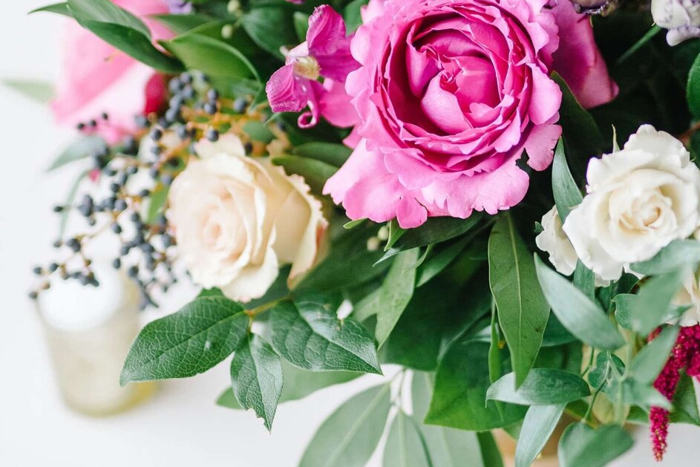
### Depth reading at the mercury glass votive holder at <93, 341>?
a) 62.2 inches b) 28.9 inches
b)

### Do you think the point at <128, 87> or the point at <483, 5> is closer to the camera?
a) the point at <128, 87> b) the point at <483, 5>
b)

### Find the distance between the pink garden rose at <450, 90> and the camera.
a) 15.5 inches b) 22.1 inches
b)

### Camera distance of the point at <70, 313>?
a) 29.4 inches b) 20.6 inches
a)

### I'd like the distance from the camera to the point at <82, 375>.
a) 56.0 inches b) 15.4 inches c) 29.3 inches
c)

